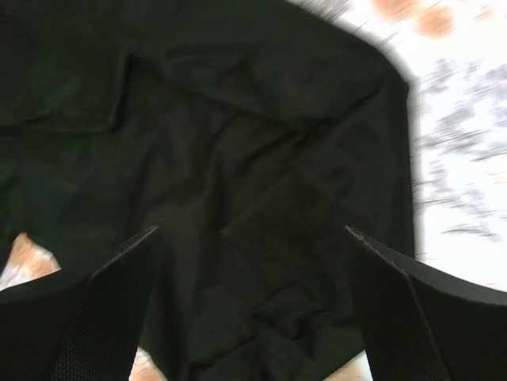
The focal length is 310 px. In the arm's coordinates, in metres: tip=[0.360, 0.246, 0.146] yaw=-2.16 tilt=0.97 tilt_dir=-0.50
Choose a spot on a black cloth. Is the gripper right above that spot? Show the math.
Black cloth: at (238, 126)
Spot straight below the gripper: (271, 229)
Gap right in the picture ≈ -0.029 m
Gap up in the picture ≈ 0.092 m
Picture right, in the arm's axes = (cos(yaw), sin(yaw)) = (cos(-2.16), sin(-2.16)) = (-0.556, -0.831)
Picture up, in the arm's axes = (-sin(yaw), cos(yaw)) = (0.831, -0.556)
Move = gap right · picture right + gap up · picture up = -0.029 · (-0.556, -0.831) + 0.092 · (0.831, -0.556) = (0.093, -0.027) m
Goal = tip + move = (0.360, 0.246) + (0.093, -0.027) = (0.453, 0.219) m
Distance to move = √(0.093² + (-0.027)²) = 0.097 m
Lined up (within 0.02 m)? 0.097 ≥ 0.02, so no
